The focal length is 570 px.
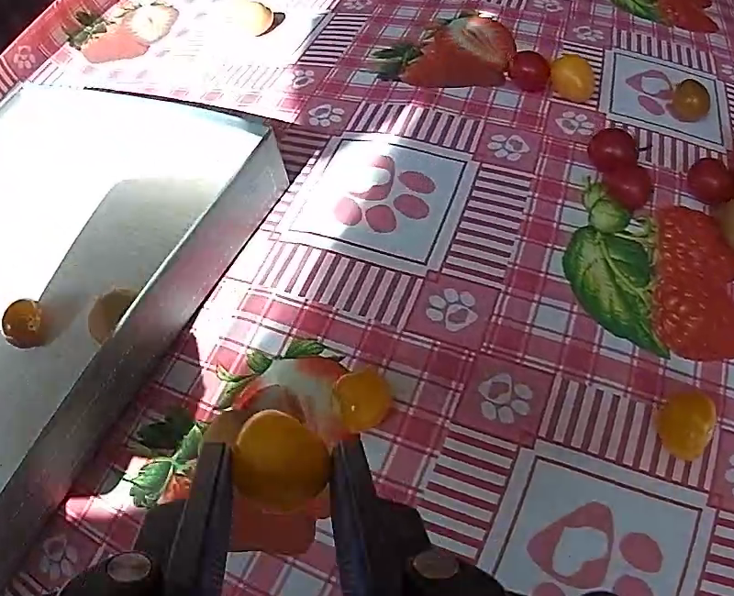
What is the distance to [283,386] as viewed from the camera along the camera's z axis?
203mm

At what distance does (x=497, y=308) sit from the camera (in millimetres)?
208

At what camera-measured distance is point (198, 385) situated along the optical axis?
20.6 centimetres

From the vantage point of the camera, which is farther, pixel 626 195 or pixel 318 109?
pixel 318 109

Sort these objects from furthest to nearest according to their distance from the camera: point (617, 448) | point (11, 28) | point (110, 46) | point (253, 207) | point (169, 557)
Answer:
1. point (11, 28)
2. point (110, 46)
3. point (253, 207)
4. point (617, 448)
5. point (169, 557)

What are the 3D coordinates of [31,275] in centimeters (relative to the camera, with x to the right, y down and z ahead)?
(-16.6, -1.3, 24.6)

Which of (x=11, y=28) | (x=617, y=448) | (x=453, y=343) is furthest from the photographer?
(x=11, y=28)

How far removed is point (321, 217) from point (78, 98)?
0.556 ft

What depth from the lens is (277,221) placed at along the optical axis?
247 mm

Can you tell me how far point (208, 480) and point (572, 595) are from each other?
12.3cm

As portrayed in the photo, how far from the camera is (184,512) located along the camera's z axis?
0.280 feet

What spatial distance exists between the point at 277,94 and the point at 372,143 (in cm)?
7.5

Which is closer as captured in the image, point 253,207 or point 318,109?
point 253,207

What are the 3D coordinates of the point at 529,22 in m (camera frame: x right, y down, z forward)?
(0.106, -0.169, 0.311)

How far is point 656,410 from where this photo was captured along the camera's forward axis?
0.583ft

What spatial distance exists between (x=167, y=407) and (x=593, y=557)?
16.2 centimetres

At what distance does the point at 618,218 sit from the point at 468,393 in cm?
10.3

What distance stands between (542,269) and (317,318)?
0.090 metres

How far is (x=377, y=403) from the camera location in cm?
18.1

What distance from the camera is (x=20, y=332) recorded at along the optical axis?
0.690 feet

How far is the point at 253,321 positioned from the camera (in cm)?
21.8

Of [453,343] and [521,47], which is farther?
[521,47]

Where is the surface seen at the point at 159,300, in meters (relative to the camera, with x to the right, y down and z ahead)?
(-0.077, 0.001, 0.200)
